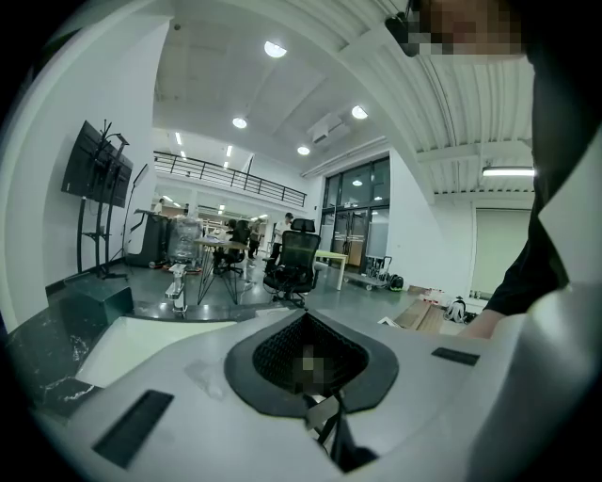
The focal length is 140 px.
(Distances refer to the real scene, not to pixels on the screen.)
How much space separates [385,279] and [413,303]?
93.7cm

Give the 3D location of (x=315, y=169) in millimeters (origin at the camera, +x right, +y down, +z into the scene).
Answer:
(550, -3175, 6024)

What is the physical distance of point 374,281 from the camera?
3279 mm

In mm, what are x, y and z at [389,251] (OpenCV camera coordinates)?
(2450, 335, 3659)

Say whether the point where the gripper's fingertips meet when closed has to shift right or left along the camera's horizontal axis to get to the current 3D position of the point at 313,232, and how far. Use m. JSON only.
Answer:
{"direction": "right", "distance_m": 0.130}

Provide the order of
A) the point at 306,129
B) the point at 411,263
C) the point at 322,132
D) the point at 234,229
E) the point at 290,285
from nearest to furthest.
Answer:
the point at 290,285
the point at 234,229
the point at 411,263
the point at 322,132
the point at 306,129

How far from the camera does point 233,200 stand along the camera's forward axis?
204.87 inches

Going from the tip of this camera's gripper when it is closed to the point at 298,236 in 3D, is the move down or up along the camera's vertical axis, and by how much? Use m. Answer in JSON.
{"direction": "up", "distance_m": 0.096}

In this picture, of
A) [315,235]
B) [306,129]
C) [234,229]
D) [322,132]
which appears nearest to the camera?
[315,235]

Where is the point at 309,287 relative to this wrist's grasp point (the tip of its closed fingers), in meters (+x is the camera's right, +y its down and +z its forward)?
(0.057, 0.419, 1.254)

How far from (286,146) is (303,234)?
18.758 feet

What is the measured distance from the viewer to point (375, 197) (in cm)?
450.7

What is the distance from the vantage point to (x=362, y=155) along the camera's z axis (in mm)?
4456

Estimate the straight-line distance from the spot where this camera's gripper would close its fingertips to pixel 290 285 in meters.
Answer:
1.258

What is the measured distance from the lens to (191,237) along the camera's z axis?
2.103 meters

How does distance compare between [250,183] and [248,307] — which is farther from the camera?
[250,183]

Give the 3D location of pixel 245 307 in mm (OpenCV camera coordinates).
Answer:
(-247, 290, 552)

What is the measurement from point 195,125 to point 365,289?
7.802 metres

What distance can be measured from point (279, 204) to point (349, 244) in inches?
132.18

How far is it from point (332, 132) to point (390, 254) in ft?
14.690

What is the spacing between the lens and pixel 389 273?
3575 millimetres

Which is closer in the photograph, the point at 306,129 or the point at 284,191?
the point at 306,129

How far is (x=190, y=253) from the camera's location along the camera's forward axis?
85.70 inches

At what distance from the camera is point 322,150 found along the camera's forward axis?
556.6 cm

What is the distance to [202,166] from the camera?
4283mm

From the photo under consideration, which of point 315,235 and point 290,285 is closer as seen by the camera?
point 290,285

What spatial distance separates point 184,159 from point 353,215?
22.956 ft
